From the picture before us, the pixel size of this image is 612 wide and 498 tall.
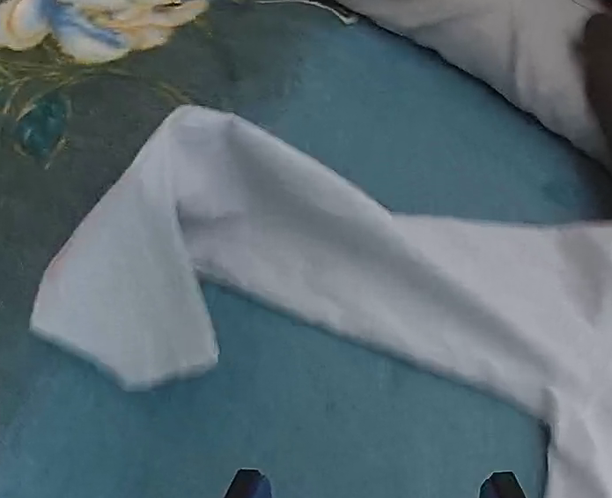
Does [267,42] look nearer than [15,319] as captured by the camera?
No

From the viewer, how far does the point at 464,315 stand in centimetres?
27.6

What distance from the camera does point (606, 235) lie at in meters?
0.299

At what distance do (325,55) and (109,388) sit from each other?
251 millimetres

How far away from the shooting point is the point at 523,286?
0.293m

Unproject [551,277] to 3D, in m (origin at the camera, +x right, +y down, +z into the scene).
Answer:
(0.147, 0.014, 0.301)

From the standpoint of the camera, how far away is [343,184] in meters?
0.264

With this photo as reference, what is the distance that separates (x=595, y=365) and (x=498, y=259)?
0.087 metres

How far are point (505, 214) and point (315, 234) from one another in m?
0.129

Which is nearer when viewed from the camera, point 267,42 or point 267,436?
point 267,436

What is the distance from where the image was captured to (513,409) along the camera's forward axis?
26.0 cm

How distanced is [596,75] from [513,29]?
0.220 feet

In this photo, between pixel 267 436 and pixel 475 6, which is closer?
pixel 267 436

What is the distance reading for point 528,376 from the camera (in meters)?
0.268

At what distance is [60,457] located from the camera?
0.681 feet

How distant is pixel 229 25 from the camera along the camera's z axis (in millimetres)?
348

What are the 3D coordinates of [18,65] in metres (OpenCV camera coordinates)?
(-0.185, -0.123, 0.298)

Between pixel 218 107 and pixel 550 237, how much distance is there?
0.709 feet

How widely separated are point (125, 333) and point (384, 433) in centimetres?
12.7

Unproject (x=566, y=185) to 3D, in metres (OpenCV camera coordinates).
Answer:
(0.182, -0.050, 0.350)

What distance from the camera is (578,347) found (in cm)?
28.3
